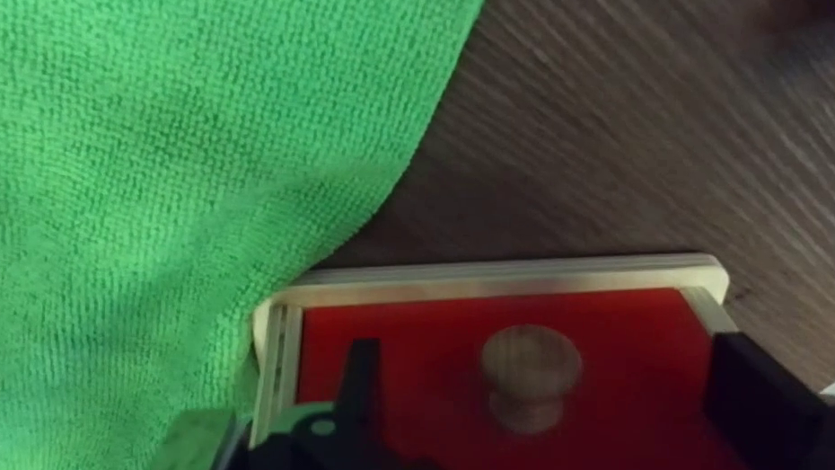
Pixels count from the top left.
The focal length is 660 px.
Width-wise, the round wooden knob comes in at 0.02 meters.
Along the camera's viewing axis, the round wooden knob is 0.16 meters out.
